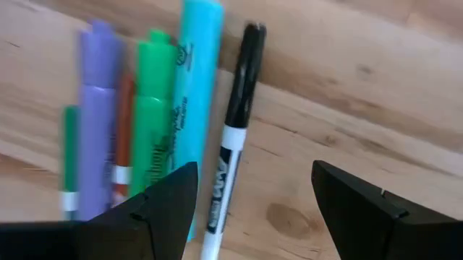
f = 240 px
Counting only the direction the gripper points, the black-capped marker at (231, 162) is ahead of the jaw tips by 8 millimeters.
